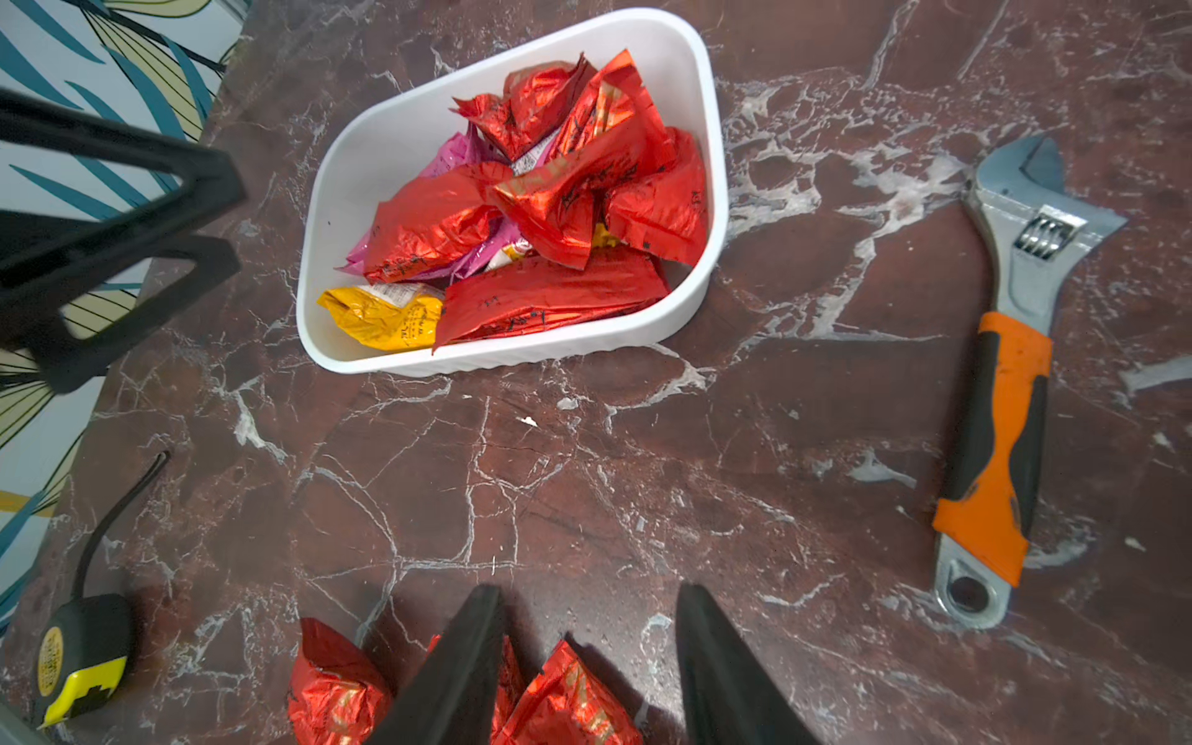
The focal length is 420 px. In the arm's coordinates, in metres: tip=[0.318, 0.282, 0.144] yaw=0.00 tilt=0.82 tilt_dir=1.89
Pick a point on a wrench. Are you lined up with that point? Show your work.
Wrench: pixel (1006, 400)
Where the gripper would land if it went straight down: (669, 553)
Gap right in the image ~ 0.143 m
Gap up in the image ~ 0.061 m
Image right, in the arm's axes = (cos(yaw), sin(yaw)) = (cos(0.00), sin(0.00)) = (1.000, 0.000)
Image up, in the arm's axes = (-sin(yaw), cos(yaw)) = (0.000, 1.000)
Move = gap right * image right + gap up * image up = 0.143 * (1.000, 0.000) + 0.061 * (0.000, 1.000) = (0.143, 0.061) m
Target = tip + move = (0.318, 0.282) + (0.143, 0.061) = (0.461, 0.343) m
Length of the move = sqrt(0.143**2 + 0.061**2) = 0.155 m
Lined up (within 0.02 m)? 0.155 >= 0.02, so no
